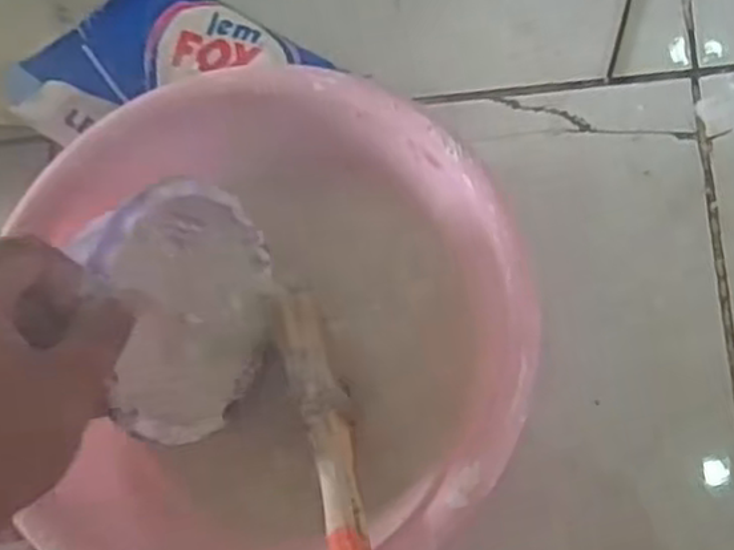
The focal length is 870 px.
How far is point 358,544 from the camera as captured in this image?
0.409 m

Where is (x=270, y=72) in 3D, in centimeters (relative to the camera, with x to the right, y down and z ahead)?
(-4.5, -10.6, 48.0)

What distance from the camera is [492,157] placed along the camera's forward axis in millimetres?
524

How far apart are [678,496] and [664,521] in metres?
0.016

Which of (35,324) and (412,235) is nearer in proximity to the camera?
(35,324)

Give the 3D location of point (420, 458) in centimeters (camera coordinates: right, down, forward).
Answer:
(3.5, 10.6, 50.8)

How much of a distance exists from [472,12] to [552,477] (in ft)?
0.959

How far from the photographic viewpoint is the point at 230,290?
515mm

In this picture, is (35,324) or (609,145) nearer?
(35,324)

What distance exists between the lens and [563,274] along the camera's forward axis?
499mm

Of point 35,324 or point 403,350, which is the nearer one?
point 35,324

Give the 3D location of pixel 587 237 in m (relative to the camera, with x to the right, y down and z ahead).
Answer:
(0.132, -0.023, 0.502)

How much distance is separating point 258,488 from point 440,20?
30.0 centimetres

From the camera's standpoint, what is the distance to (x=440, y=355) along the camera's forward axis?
0.513 metres

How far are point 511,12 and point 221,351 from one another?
0.269 meters

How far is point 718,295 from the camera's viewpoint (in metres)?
0.480

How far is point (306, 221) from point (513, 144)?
0.431 feet

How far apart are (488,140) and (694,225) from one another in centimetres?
13.6

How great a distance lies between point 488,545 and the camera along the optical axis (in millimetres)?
475

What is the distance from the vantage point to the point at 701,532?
45.6 centimetres

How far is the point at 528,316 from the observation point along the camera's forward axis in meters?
0.430
